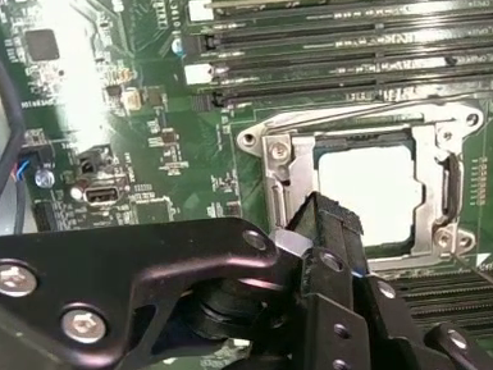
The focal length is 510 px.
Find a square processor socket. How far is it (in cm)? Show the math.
Position in the image: (386, 160)
Endpoints: (358, 106), (368, 255)
Apparent size = sqrt((368 - 358)**2 + (255 - 106)**2) = 149 px
Actual size ~ 6.7 cm
Depth = focal length * actual size / apparent size = 510 * 6.7 / 149 = 22.9 cm
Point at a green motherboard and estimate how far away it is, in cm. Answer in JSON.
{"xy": [197, 83], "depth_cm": 18.8}
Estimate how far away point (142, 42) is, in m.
0.20
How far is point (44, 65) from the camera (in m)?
0.20
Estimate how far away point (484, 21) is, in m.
0.20
